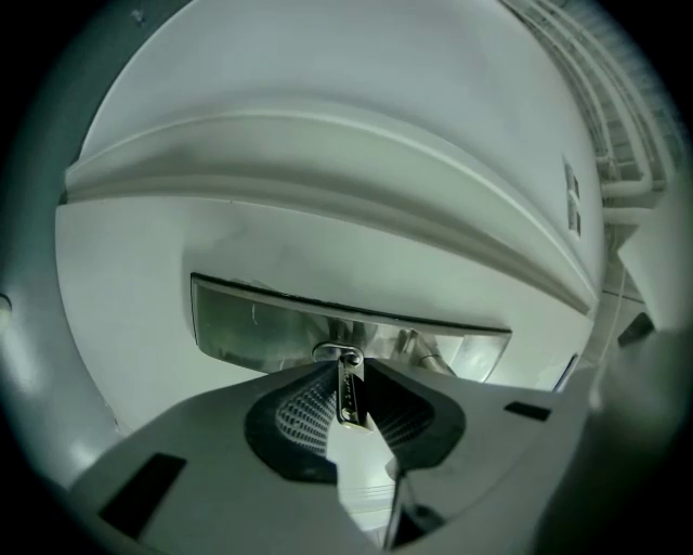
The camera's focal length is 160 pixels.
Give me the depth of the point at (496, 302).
The point at (496, 302) appears at a camera distance of 0.125 meters.
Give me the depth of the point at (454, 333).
The point at (454, 333) appears at a camera distance of 0.114 meters.
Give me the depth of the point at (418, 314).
The point at (418, 314) appears at a camera distance of 0.113 meters.
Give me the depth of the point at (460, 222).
The point at (460, 222) appears at a camera distance of 0.132 meters.
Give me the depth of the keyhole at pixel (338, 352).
The keyhole at pixel (338, 352) appears at a camera distance of 0.118 meters.
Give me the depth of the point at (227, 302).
The point at (227, 302) appears at a camera distance of 0.095 meters.
